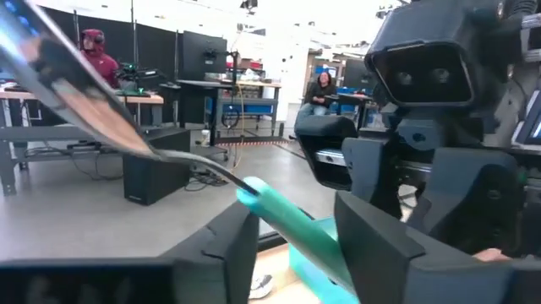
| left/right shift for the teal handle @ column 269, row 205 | 0.01 m to the left. |
